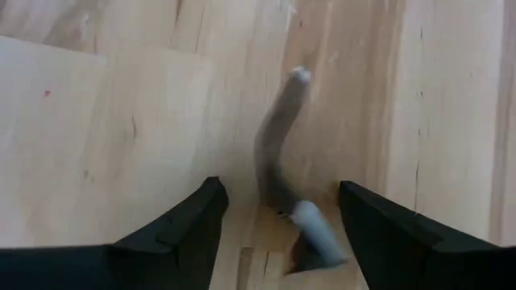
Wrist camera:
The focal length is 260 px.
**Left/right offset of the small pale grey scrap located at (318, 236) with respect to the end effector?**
Roughly 13 mm to the right.

